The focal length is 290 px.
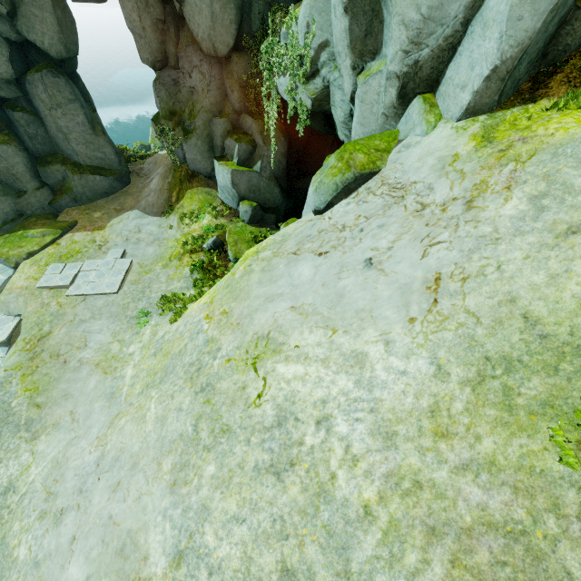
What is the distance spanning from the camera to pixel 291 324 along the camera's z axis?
6082 mm

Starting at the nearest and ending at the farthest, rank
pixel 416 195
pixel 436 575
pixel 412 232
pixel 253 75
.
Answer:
pixel 436 575
pixel 412 232
pixel 416 195
pixel 253 75

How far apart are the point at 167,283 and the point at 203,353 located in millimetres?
7795

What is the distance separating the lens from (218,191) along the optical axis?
1662 centimetres

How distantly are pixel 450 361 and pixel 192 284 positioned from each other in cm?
1186

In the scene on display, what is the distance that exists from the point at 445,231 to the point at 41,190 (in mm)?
22914

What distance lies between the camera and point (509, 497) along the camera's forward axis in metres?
3.57

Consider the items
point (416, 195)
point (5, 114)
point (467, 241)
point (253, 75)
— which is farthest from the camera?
point (5, 114)

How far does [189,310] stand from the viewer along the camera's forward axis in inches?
418

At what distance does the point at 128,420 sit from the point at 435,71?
11.4 metres

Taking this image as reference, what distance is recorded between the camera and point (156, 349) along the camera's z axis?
10.1 metres

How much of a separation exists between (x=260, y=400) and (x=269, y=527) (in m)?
1.94

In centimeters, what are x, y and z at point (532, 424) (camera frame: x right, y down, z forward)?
(305, 169, 366)

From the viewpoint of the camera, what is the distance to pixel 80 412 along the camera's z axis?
988 centimetres

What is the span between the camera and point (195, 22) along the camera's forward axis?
13039mm

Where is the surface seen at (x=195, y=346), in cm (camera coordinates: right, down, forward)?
(-263, 155, 804)

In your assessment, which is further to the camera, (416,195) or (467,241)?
(416,195)

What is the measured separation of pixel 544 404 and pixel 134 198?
2200cm

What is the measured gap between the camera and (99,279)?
14.3m

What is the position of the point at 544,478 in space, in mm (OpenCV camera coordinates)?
(3059, 2271, 3502)

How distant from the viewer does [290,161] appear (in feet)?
54.2

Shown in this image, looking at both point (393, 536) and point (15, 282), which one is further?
point (15, 282)

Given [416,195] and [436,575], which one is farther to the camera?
[416,195]
